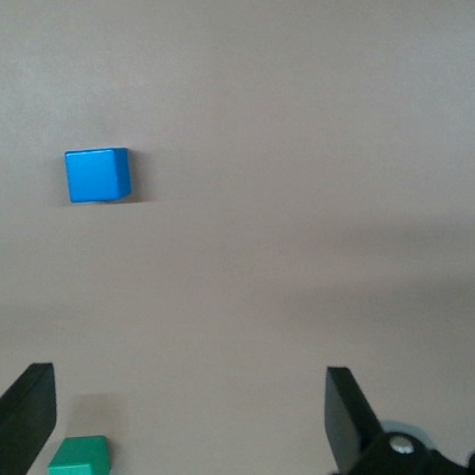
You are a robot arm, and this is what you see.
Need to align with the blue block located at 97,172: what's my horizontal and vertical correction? 11.0 cm to the left, 6.4 cm up.
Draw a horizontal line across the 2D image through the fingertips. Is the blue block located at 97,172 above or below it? Above.
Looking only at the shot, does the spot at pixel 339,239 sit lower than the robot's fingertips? No.
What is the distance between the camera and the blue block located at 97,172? Roughly 44.4 cm.
